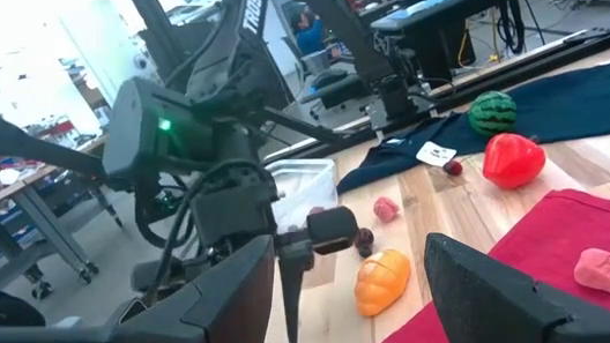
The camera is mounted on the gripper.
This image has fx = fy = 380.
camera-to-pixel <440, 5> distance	110 centimeters
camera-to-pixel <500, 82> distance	68 centimeters
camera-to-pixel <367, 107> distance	84 centimeters
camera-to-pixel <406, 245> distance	40 centimeters
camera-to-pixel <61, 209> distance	384 centimeters
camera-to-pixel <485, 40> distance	338 centimeters
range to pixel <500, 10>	139 centimeters
